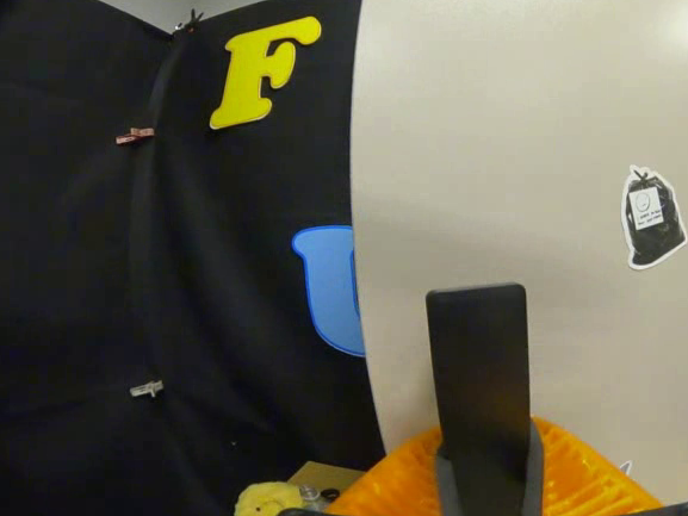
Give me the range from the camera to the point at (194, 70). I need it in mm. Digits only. 933
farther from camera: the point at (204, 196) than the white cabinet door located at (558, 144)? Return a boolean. True
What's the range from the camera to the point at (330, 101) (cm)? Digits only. 78.0
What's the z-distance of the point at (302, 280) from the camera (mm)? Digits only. 824
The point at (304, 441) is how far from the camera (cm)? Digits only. 86.6
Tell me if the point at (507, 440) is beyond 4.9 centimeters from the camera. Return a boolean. True
